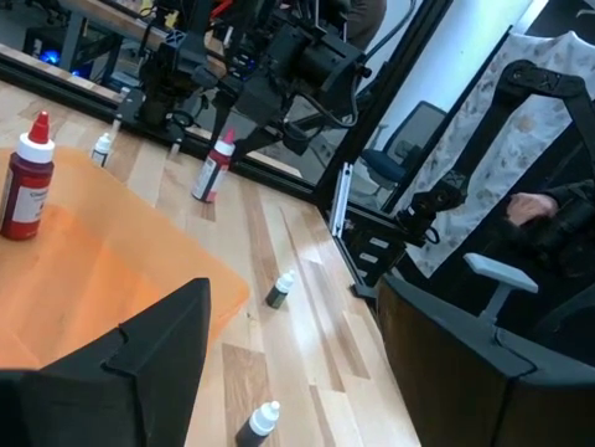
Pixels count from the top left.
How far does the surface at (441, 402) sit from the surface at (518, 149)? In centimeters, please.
282.9 cm.
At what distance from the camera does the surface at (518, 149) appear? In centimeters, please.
254.4 cm.
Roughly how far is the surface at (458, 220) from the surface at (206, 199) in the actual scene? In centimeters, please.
254.9 cm.
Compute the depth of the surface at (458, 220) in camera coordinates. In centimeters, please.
285.1 cm.
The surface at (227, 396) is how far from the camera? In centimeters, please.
33.4 cm.
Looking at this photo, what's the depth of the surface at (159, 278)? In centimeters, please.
39.6 cm.
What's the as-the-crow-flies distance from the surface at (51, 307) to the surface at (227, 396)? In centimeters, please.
16.6 cm.
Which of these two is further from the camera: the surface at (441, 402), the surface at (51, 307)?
The surface at (51, 307).
